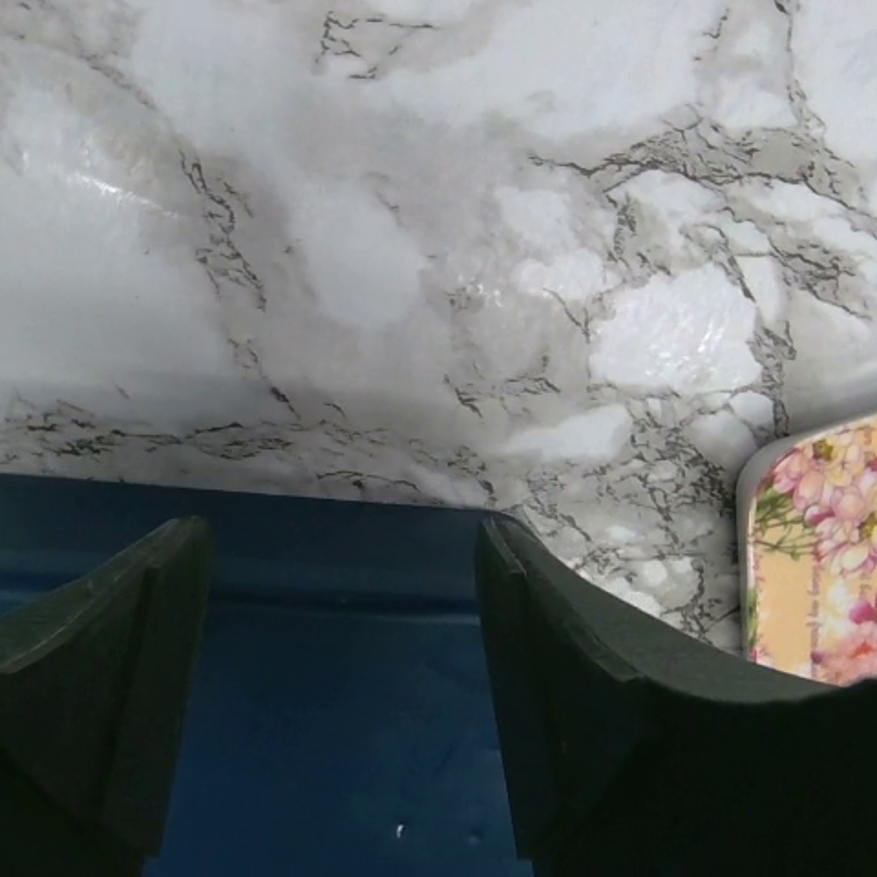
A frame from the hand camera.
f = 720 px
how much to nudge the hand left or right for the floral tin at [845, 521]
A: 17.2 cm to the left
B: 17.2 cm to the right
B
What advance is still needed to bring the fingertips level with the floral tin?
A: 5.8 cm
B: 3.4 cm
C: 2.0 cm
A
